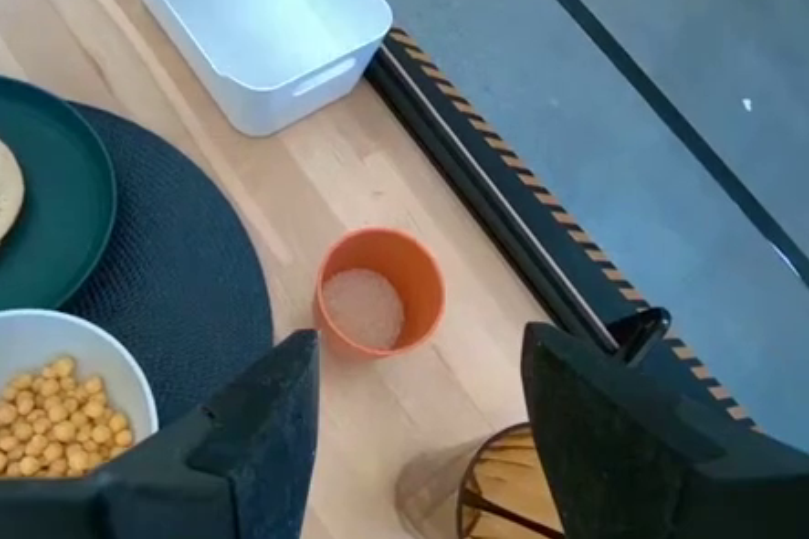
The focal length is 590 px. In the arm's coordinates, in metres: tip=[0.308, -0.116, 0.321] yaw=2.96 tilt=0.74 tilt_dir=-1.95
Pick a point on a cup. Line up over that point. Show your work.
Cup: pixel (377, 293)
Where the gripper would land: (289, 454)
Offset right in the picture ~ 0.061 m
Offset up in the picture ~ 0.117 m
Picture right, in the arm's axes = (cos(yaw), sin(yaw)) = (cos(2.96), sin(2.96)) = (-0.984, 0.181)
Picture up, in the arm's axes = (-sin(yaw), cos(yaw)) = (-0.181, -0.984)
Move = offset right * picture right + offset up * picture up = 0.061 * (-0.984, 0.181) + 0.117 * (-0.181, -0.984) = (-0.081, -0.104) m
Goal = tip + move = (0.308, -0.116) + (-0.081, -0.104) = (0.227, -0.220) m
Distance to move = sqrt((-0.081)**2 + (-0.104)**2) = 0.132 m
Lined up already (within 0.02 m)? 0.132 >= 0.02, so no
